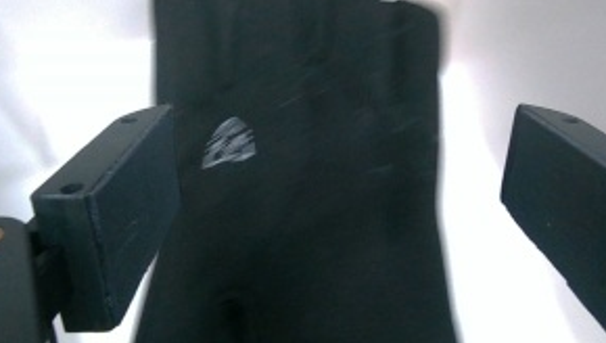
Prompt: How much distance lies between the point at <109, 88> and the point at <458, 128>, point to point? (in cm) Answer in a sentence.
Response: The straight-line distance between the point at <109, 88> and the point at <458, 128> is 18.0 cm.

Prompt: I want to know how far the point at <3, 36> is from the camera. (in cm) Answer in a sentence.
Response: In this image, the depth of the point at <3, 36> is roughly 20.6 cm.

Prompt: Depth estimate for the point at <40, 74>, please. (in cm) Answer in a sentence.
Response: The z-distance from the camera to the point at <40, 74> is 22.3 cm.

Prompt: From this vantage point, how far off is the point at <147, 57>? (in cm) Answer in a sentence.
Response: The depth of the point at <147, 57> is 23.2 cm.

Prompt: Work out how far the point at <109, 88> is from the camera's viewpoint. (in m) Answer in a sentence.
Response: The camera sees the point at <109, 88> at a depth of 0.226 m.

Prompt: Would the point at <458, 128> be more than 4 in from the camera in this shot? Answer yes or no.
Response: yes

